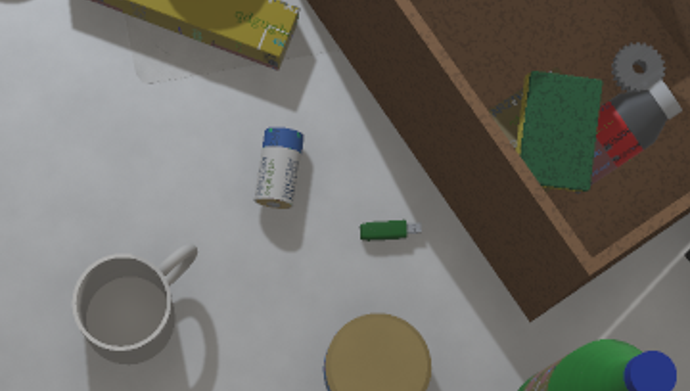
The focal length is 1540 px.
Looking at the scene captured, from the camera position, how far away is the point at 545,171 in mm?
1160

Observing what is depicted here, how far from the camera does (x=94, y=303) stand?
124.8cm

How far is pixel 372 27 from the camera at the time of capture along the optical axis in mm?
1188

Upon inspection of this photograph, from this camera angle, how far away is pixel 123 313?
1.25 metres

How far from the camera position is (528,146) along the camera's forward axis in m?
1.16

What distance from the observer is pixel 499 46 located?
1323 mm

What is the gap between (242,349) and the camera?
1.25 meters
